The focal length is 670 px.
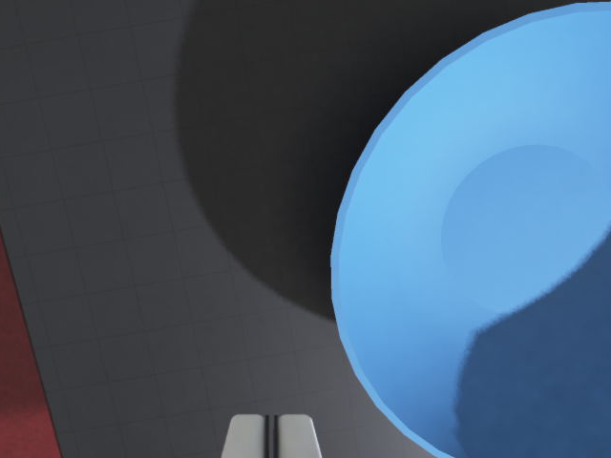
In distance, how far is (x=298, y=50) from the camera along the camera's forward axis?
282 millimetres

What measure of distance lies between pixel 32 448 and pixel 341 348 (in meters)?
1.13

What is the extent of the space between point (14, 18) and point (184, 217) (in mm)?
107

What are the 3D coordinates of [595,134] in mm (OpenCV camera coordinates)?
(124, -41, 294)

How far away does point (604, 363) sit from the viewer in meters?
0.31

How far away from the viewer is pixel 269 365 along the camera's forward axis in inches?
12.42

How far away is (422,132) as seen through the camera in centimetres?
27.2

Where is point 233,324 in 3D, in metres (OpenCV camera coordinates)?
(-0.033, 0.044, 0.309)

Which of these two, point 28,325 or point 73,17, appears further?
point 28,325

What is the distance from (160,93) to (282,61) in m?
0.05

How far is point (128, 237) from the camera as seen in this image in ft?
0.97

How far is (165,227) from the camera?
11.65 inches

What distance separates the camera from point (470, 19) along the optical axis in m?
0.28

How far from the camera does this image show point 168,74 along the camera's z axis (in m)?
0.28

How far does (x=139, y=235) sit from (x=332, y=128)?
97mm
